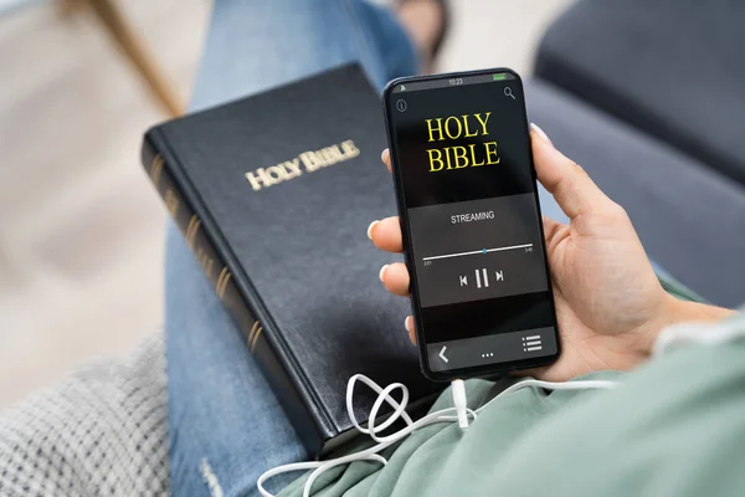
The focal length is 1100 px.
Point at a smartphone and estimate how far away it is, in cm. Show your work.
Pixel: (471, 223)
Edges: (448, 73), (493, 372)
Span in pixels = sqrt((493 - 448)**2 + (372 - 73)**2) = 302 px
Real span ~ 14.7 cm
Depth = focal length * real span / span in pixels = 1100 * 14.7 / 302 = 53.5 cm
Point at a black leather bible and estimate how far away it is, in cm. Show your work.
Pixel: (294, 240)
Edges: (250, 98), (350, 434)
Span in pixels = sqrt((350 - 250)**2 + (434 - 98)**2) = 351 px
Real span ~ 19.0 cm
Depth = focal length * real span / span in pixels = 1100 * 19.0 / 351 = 59.5 cm
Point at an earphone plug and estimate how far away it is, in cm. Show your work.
Pixel: (461, 403)
Edges: (457, 379), (465, 429)
Span in pixels = sqrt((465 - 457)**2 + (429 - 379)**2) = 51 px
Real span ~ 2.3 cm
Depth = focal length * real span / span in pixels = 1100 * 2.3 / 51 = 49.6 cm
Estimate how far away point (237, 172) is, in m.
0.609
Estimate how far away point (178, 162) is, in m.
0.610
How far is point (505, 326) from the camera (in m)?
0.535
